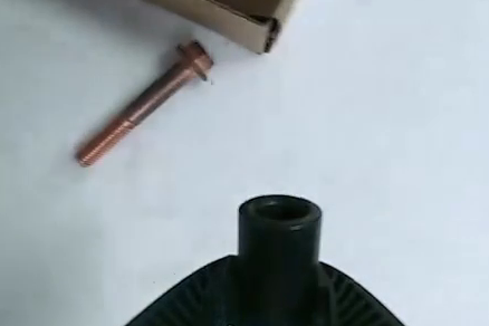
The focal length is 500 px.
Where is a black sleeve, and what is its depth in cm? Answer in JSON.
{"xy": [279, 259], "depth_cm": 11.8}
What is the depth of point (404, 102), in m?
0.237
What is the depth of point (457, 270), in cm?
24.4
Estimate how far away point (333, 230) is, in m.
0.239
